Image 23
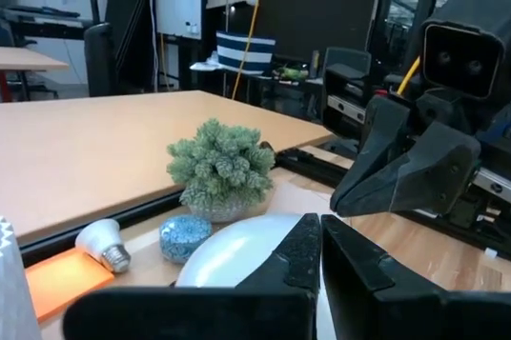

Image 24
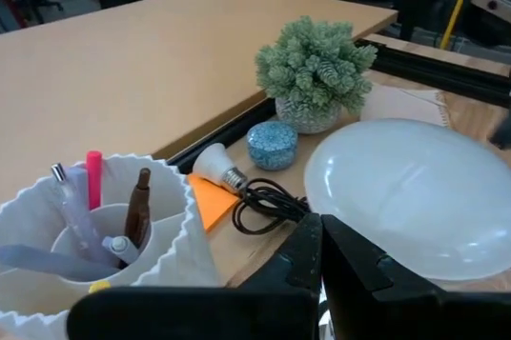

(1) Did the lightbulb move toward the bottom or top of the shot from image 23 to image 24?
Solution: top
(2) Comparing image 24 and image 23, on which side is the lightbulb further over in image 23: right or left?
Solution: left
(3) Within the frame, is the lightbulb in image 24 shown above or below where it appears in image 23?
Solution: above
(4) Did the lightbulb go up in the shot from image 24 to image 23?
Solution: no
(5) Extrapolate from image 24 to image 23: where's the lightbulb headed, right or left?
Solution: left
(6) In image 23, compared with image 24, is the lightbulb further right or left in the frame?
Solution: left
